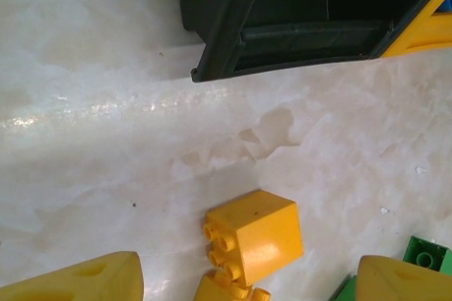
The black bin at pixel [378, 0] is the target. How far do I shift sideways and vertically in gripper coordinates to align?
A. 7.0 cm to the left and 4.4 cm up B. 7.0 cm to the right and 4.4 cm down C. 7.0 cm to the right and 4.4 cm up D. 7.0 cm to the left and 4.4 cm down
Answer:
C
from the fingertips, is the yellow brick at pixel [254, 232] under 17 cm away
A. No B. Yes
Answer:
B
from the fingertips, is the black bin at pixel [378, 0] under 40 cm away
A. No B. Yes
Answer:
B
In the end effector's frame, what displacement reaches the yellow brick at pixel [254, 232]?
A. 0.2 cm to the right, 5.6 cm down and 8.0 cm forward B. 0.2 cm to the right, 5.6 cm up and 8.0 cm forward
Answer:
A
